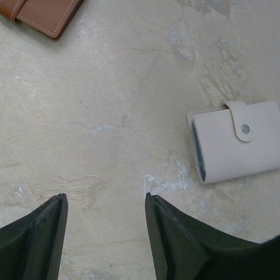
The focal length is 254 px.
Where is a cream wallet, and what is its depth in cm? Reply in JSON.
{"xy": [238, 140], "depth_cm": 26.4}
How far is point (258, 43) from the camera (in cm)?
30.8
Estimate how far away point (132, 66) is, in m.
0.278
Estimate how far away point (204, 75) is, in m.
0.291
